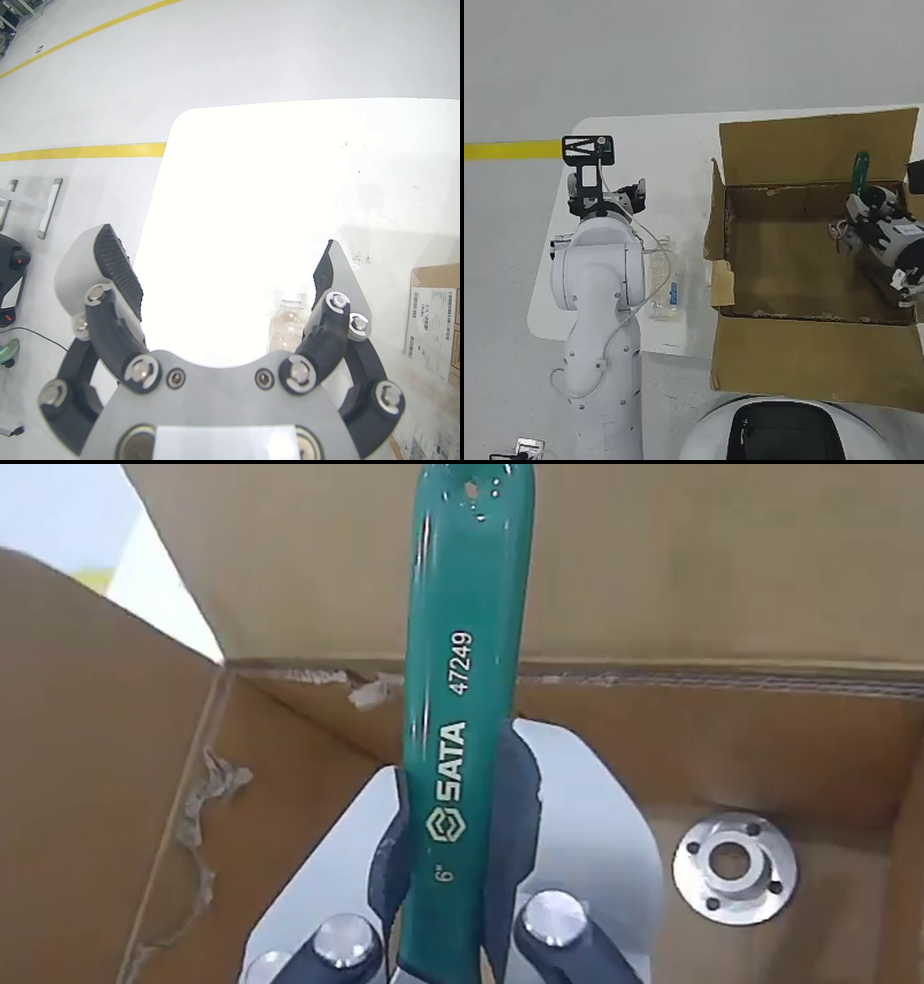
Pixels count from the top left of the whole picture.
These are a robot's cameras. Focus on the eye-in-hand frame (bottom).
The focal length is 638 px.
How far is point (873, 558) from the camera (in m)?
0.156
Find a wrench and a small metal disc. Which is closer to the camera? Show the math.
Wrench: at (469, 634), depth ≈ 12.3 cm
Small metal disc: at (735, 870), depth ≈ 31.5 cm
Comparison: 12.3 < 31.5
Closer: wrench
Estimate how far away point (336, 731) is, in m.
0.361
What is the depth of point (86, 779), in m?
0.262
